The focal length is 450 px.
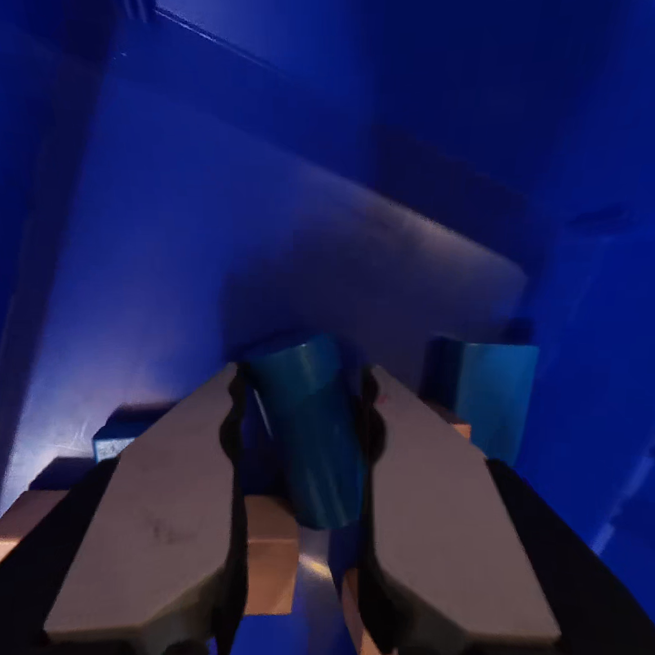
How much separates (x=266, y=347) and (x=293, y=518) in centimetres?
5.8

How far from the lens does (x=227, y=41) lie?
5.64 inches

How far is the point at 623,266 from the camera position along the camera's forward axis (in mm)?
167

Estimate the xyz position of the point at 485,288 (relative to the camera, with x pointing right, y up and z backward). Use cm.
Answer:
(5.6, 1.2, -17.1)

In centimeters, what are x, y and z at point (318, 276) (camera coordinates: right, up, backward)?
(-0.4, 1.5, -15.7)

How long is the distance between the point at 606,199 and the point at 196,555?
0.514 ft

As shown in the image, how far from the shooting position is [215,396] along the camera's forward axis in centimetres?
11.0

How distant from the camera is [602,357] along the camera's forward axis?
0.16 metres

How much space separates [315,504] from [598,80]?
126 millimetres

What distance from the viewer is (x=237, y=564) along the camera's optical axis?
6.7 centimetres

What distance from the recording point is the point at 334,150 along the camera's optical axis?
0.15 meters

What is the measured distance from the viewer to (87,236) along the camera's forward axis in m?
0.14

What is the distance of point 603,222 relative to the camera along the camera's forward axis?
0.550 feet

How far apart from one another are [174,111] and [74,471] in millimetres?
118

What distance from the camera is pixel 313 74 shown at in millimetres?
145

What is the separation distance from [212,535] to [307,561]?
0.12m

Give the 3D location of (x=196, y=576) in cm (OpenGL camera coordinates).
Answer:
(-2.0, -3.8, -6.2)
